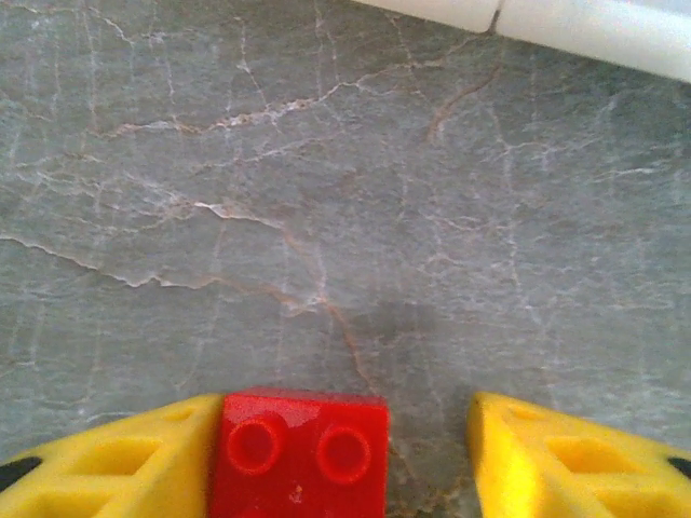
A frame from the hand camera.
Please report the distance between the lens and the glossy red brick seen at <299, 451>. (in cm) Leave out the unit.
7.5
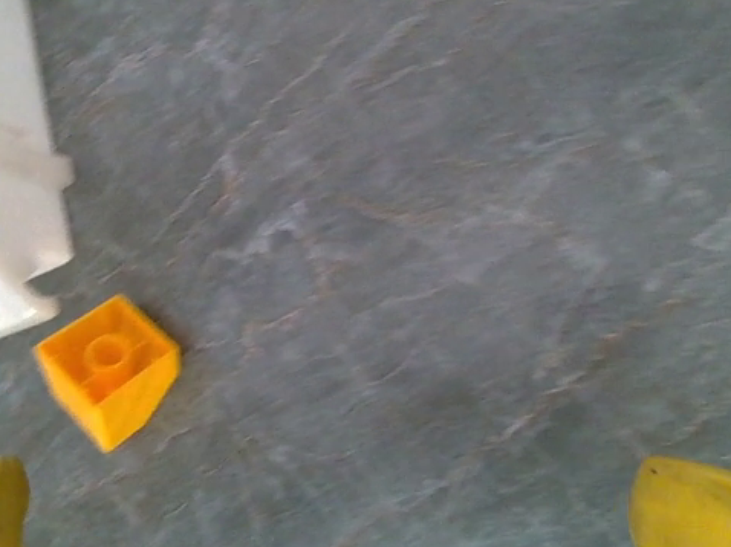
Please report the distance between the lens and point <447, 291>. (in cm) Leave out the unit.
17.0
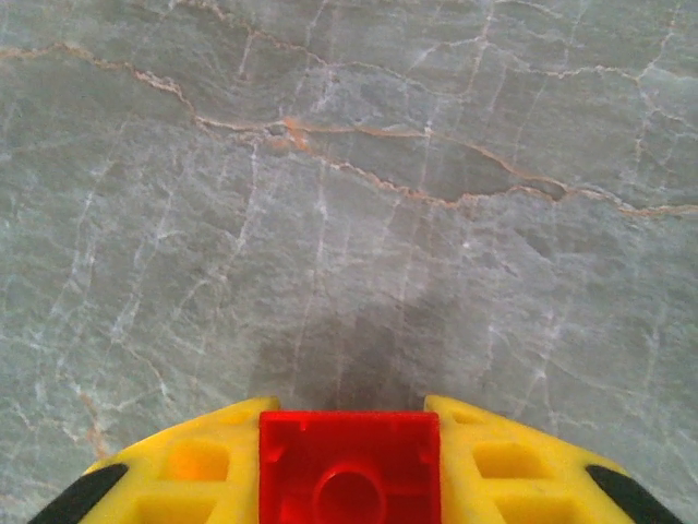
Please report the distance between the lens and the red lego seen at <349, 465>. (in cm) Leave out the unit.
6.6
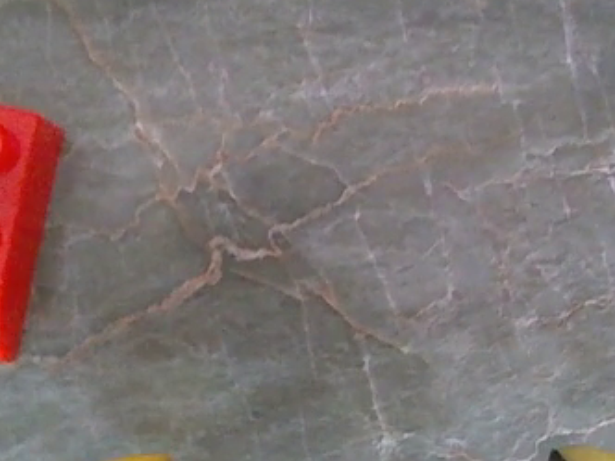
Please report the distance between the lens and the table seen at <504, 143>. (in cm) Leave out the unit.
15.6
